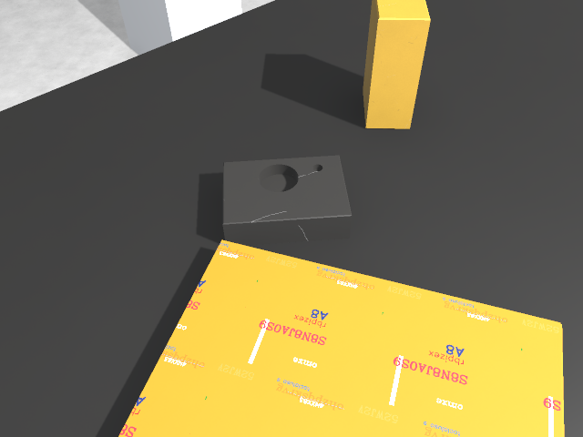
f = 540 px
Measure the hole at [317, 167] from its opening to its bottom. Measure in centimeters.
0.4 centimeters

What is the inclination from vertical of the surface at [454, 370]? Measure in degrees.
90 degrees

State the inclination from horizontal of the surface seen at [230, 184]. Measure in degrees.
0 degrees

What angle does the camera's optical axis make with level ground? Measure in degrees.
48 degrees

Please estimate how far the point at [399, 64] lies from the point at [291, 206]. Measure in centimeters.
11.5 centimeters

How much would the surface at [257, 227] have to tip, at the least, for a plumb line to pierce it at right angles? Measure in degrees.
89 degrees

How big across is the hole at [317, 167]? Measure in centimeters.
0.6 centimeters

